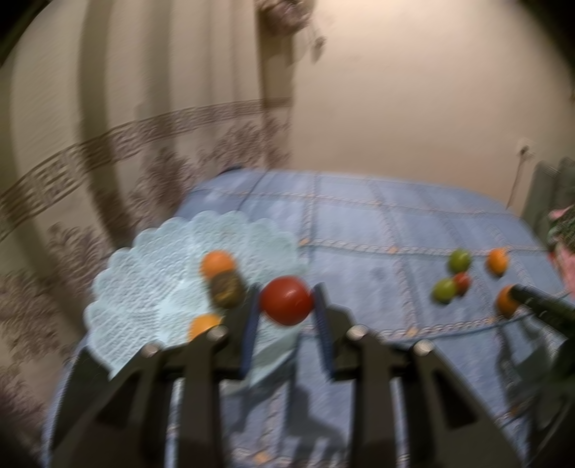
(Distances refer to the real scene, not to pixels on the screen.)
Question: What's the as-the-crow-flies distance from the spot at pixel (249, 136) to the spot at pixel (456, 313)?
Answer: 70.1 centimetres

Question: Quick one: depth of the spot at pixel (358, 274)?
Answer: 25.1 centimetres

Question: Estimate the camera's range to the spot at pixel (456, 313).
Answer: 18.9 centimetres

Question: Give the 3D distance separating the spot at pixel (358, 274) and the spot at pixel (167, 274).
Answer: 22.7 centimetres

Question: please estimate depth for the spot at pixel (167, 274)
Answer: 23.4 centimetres

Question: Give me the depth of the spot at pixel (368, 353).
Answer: 6.3 centimetres

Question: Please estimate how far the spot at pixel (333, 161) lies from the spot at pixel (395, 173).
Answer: 34.4 centimetres

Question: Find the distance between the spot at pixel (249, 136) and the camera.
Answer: 66.2 centimetres

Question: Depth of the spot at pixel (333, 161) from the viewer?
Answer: 109.2 centimetres

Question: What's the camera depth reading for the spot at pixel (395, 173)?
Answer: 104.0 centimetres

